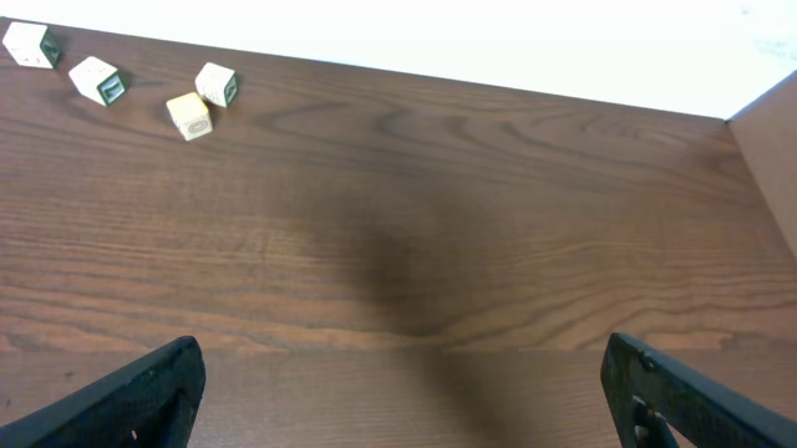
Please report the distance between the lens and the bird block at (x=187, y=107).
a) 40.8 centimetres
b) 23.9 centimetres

a

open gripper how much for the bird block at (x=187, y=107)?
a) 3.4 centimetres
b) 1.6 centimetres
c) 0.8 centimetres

a

